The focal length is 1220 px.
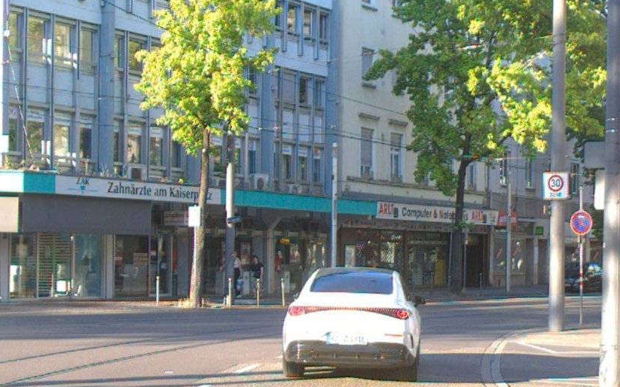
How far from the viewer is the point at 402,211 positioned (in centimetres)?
5614

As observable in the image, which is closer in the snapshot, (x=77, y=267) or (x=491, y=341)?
(x=491, y=341)

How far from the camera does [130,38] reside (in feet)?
149

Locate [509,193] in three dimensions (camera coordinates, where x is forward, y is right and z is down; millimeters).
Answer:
(62149, 10275, -39)

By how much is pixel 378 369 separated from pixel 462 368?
378 cm

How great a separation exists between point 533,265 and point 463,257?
6.71 meters

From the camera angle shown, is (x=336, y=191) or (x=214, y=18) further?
(x=336, y=191)

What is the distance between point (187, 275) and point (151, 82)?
9738 mm

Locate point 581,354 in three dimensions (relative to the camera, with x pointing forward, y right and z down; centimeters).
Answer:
(2237, 508, 285)

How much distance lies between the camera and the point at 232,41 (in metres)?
42.3

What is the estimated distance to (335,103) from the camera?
55.2 metres

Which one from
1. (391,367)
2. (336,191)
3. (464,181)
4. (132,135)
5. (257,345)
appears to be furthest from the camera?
(464,181)

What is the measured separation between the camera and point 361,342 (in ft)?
50.2

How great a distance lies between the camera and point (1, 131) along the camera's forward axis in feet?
131

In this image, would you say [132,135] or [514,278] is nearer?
[132,135]

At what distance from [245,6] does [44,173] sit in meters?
8.46

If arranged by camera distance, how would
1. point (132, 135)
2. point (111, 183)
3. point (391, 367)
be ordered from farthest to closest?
point (132, 135) → point (111, 183) → point (391, 367)

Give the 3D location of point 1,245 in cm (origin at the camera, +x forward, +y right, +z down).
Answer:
(3959, -984, 161)

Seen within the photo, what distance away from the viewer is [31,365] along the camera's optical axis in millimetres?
17752

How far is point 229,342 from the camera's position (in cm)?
2334

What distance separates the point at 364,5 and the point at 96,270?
20.5m

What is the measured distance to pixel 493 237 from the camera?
2649 inches

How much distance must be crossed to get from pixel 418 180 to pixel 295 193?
21.3ft
